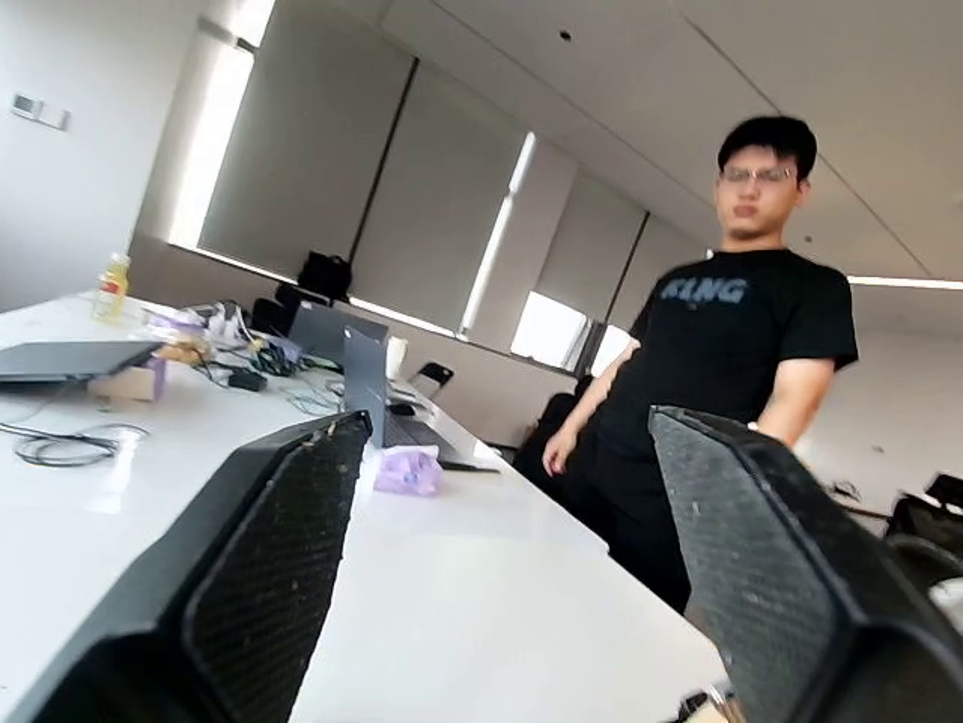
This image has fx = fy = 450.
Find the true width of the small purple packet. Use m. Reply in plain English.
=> The width across the small purple packet works out to 0.110 m.
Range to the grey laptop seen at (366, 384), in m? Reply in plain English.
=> The camera is separated from the grey laptop seen at (366, 384) by 1.027 m.
